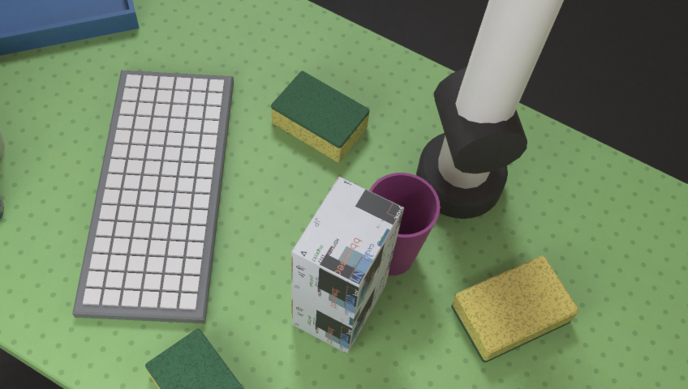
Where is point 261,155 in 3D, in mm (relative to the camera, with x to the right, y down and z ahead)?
(-92, -44, 954)

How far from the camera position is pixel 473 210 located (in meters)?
0.908

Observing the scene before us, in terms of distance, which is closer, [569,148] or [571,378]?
[571,378]

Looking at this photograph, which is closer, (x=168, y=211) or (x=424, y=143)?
(x=168, y=211)

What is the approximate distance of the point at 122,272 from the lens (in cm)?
85.8

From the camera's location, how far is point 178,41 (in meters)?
1.027

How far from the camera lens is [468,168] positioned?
0.843m

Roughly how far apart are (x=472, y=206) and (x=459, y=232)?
36 mm

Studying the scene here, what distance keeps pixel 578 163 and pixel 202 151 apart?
42.4 centimetres

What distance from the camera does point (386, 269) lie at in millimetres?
825

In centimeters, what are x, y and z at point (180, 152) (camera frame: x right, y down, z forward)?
(-17.9, -4.6, 93.4)

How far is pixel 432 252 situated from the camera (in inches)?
35.67

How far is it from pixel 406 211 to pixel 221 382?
0.820ft

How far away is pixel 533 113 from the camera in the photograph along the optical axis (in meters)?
1.002

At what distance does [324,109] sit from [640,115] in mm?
1152

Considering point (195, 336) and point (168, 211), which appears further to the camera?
point (168, 211)

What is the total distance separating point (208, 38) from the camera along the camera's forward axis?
3.384 ft

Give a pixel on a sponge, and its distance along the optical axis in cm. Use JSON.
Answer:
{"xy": [320, 116], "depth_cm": 94.1}
